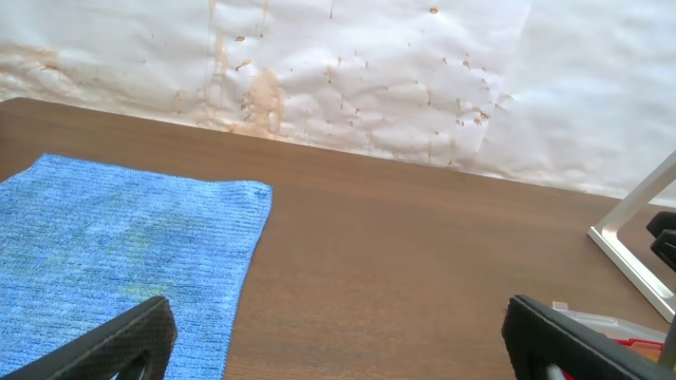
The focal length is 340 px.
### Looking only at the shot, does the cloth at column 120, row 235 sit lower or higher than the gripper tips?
higher

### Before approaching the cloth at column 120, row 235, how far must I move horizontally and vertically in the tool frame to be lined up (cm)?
left by 22.1 / down by 11.6

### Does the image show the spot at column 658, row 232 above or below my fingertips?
above

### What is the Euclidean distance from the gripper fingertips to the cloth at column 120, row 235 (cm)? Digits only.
31.8

